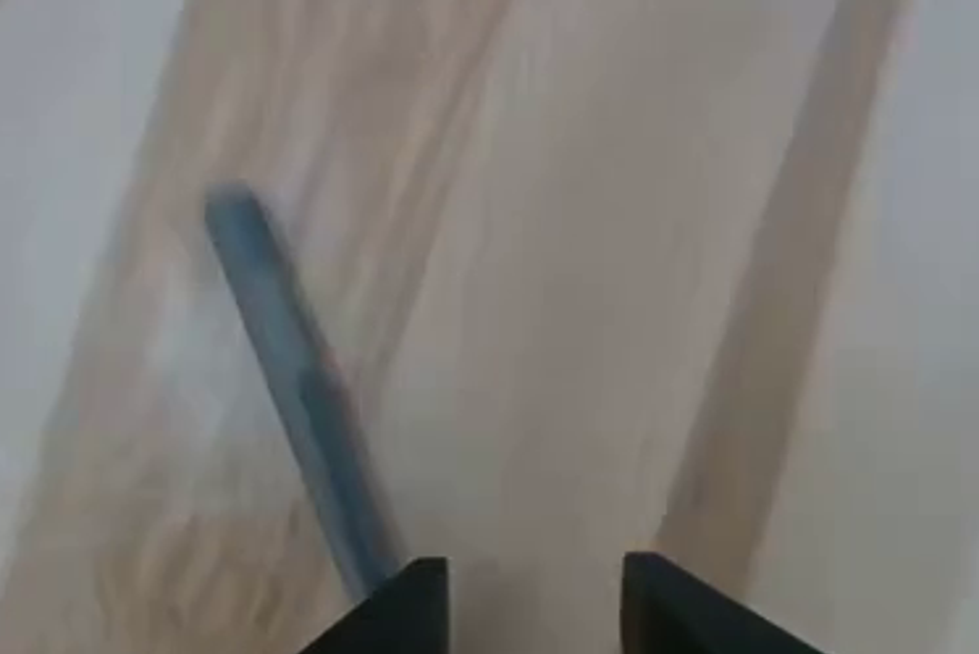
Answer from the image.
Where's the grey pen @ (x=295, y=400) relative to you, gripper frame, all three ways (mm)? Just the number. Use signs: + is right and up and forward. -35, +19, +25
